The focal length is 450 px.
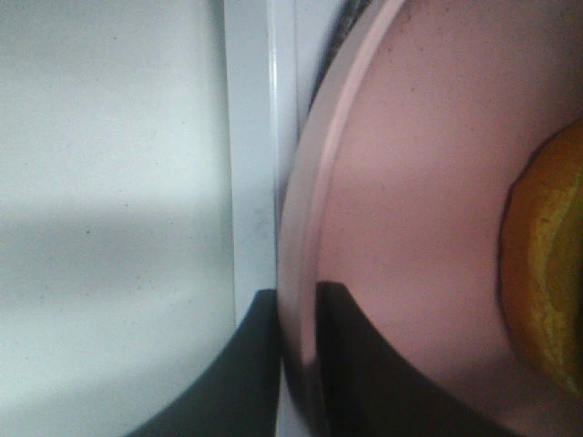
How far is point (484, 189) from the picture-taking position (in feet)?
0.49

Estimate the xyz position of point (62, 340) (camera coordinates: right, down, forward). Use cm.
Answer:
(-7.0, 4.2, 14.0)

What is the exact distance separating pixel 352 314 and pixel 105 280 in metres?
0.08

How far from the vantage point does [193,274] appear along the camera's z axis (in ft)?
0.52

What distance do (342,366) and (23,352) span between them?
0.10m

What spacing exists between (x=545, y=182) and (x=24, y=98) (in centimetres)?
15.9

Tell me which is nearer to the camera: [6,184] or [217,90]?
[6,184]

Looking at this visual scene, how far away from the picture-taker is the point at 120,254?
146 mm

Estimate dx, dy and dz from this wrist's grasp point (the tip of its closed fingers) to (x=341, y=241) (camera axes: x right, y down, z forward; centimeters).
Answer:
(1.3, -2.1, 0.2)

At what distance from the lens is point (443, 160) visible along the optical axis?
0.14m

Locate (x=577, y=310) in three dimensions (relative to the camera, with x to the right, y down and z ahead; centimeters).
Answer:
(9.1, 3.5, 14.7)

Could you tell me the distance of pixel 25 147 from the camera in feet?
0.42

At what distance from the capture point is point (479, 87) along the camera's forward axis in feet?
0.45

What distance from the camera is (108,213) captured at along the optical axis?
0.14 metres

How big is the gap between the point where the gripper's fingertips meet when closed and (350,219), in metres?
0.03

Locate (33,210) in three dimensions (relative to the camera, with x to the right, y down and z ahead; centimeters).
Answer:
(-7.4, 0.3, 13.1)

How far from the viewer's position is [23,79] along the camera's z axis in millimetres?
126

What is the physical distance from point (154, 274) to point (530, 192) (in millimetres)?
128

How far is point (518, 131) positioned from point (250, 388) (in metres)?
0.12

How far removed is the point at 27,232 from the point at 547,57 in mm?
167

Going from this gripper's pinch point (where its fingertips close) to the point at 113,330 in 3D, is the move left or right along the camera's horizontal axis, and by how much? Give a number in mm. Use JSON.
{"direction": "left", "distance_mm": 57}

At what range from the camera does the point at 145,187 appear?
0.15 metres

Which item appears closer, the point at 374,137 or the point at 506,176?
the point at 374,137

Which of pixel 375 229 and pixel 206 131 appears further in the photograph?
pixel 206 131

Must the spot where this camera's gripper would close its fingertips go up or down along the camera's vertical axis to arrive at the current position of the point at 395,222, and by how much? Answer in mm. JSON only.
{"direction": "up", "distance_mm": 25}
